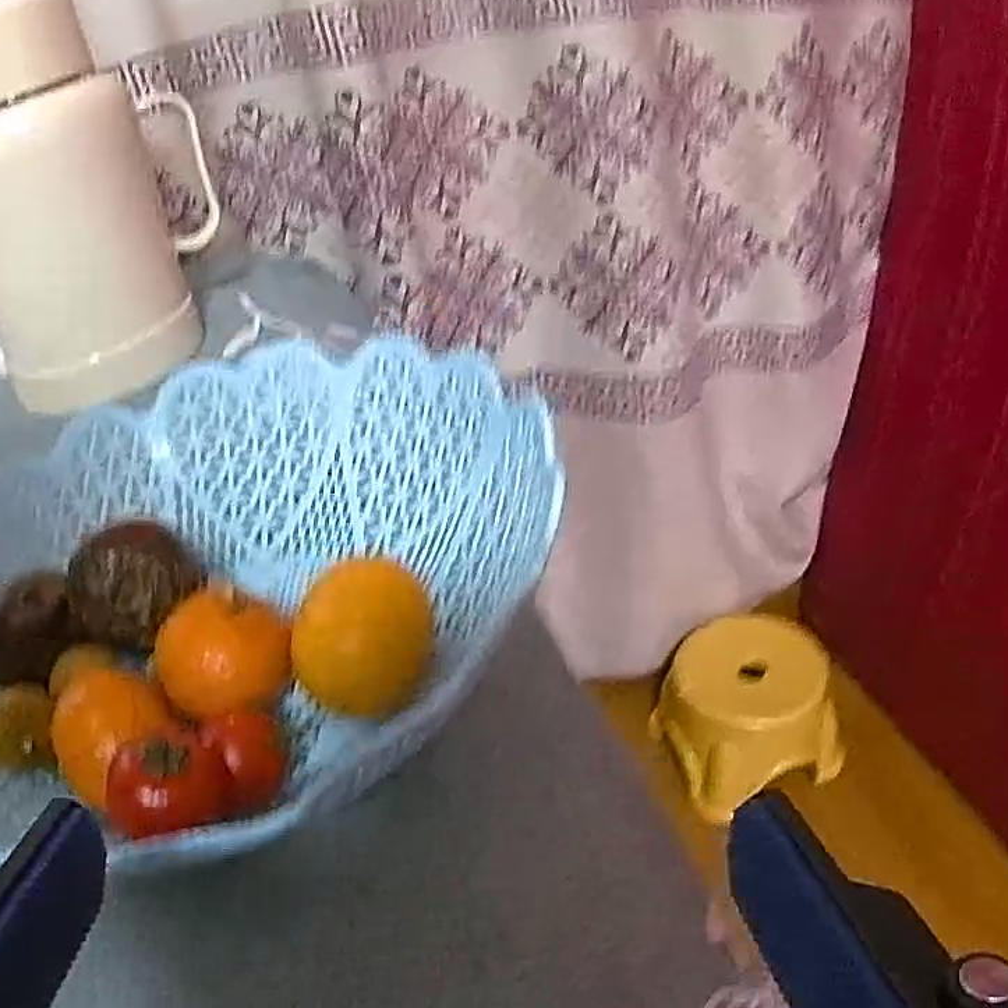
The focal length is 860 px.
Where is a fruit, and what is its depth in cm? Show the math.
Location: (223, 667)
Opposite edges: (154, 655), (289, 655)
Size in the image = 289 − 154 = 135 px
Actual size ≈ 3.7 cm
Distance from the camera = focal length × actual size ÷ size in the image = 860 × 3.7 ÷ 135 = 23.6 cm
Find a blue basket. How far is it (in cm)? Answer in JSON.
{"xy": [370, 430], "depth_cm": 30.0}
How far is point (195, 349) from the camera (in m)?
0.494
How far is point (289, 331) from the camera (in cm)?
47.4
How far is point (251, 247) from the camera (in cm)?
72.6
